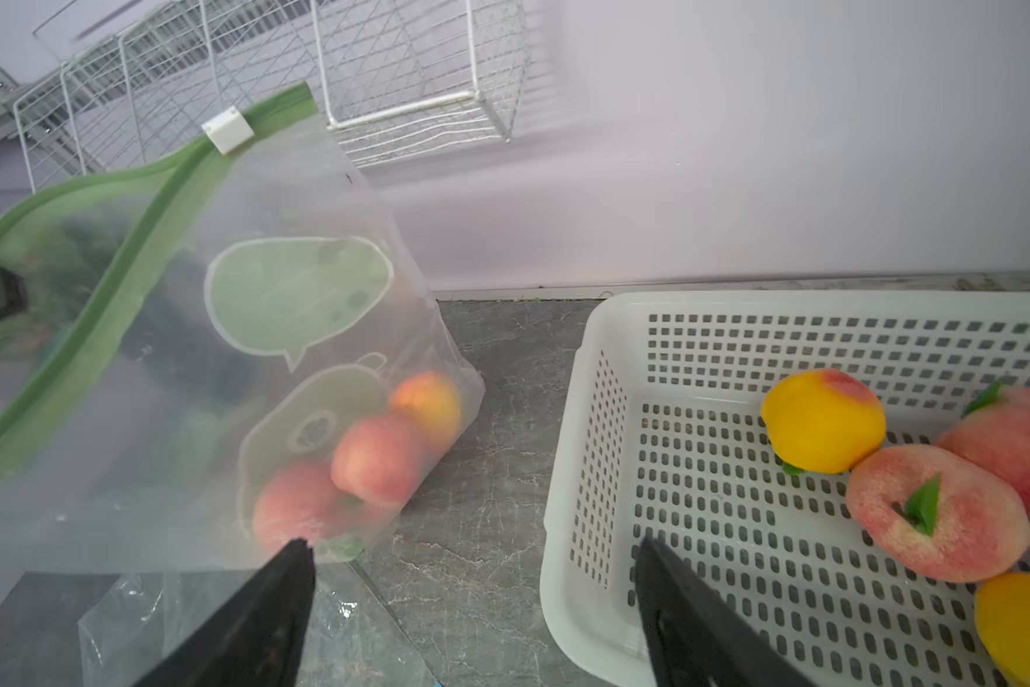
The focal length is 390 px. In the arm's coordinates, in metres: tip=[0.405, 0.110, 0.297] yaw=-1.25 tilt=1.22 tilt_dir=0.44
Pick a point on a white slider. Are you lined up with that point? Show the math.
White slider: pixel (227, 129)
Going straight down, the gripper lands at: (575, 657)
Offset right in the image ≈ -0.072 m
Offset up in the image ≈ 0.126 m
Image right, in the arm's axes = (cos(yaw), sin(yaw)) = (cos(-1.25), sin(-1.25)) = (0.315, -0.949)
Image up, in the arm's axes = (-sin(yaw), cos(yaw)) = (0.949, 0.315)
Move = offset right * image right + offset up * image up = -0.072 * (0.315, -0.949) + 0.126 * (0.949, 0.315) = (0.097, 0.108) m
Target = tip + move = (0.405, 0.110) + (0.097, 0.108) = (0.502, 0.218) m
Length of the move = sqrt(0.097^2 + 0.108^2) = 0.145 m
Lined up (within 0.02 m)? 0.145 >= 0.02, so no
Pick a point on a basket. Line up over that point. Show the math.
Basket: pixel (588, 426)
Going straight down, the gripper lands at: (575, 657)
Offset right in the image ≈ 0.032 m
Offset up in the image ≈ 0.136 m
Image right, in the arm's axes = (cos(yaw), sin(yaw)) = (cos(-1.25), sin(-1.25)) = (0.315, -0.949)
Image up, in the arm's axes = (-sin(yaw), cos(yaw)) = (0.949, 0.315)
Move = offset right * image right + offset up * image up = 0.032 * (0.315, -0.949) + 0.136 * (0.949, 0.315) = (0.139, 0.012) m
Target = tip + move = (0.405, 0.110) + (0.139, 0.012) = (0.544, 0.122) m
Length of the move = sqrt(0.139^2 + 0.012^2) = 0.140 m
Already lined up (within 0.02 m)? 0.140 >= 0.02, so no
